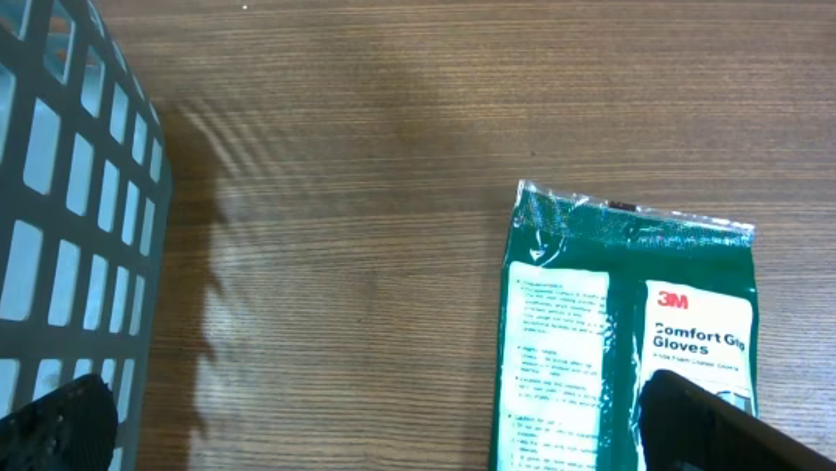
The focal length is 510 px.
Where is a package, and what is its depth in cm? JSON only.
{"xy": [628, 302], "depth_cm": 26.0}
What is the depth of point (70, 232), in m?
0.167
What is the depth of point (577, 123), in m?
0.304
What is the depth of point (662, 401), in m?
0.083
